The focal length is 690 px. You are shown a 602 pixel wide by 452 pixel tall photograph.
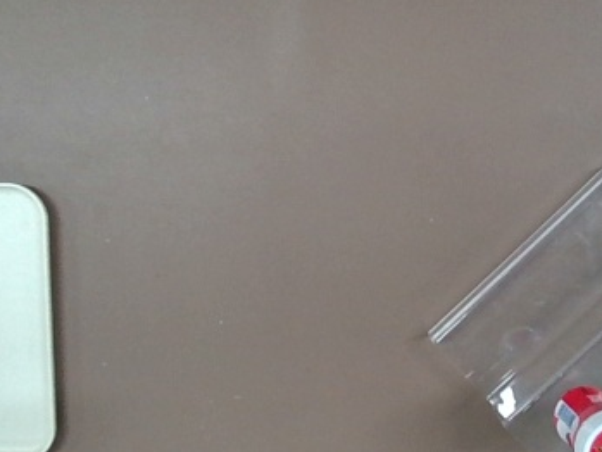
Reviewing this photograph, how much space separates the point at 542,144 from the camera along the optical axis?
58.2 centimetres

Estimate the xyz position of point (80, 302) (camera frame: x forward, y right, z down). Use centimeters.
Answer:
(63.5, -19.4, 6.9)

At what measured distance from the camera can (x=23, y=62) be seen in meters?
0.632

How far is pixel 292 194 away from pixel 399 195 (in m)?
0.094

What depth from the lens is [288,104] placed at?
60.5 cm

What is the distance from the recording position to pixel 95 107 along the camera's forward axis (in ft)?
2.053

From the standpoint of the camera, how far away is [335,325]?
608 mm

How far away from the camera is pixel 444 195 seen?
1.948 feet

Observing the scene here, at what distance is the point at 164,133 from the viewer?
619mm

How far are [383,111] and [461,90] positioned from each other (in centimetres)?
7.0

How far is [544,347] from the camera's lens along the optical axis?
1.913 ft

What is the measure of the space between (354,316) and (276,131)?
6.93 inches

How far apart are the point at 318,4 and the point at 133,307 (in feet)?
1.021

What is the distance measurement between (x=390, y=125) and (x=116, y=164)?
24.2 centimetres

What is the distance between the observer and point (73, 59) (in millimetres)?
627

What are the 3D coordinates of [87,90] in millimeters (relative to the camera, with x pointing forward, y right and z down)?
(626, -182, -116)

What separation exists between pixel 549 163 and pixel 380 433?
0.935ft

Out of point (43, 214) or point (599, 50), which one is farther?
point (43, 214)

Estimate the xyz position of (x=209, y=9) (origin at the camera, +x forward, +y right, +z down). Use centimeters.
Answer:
(61.0, -7.6, -18.5)
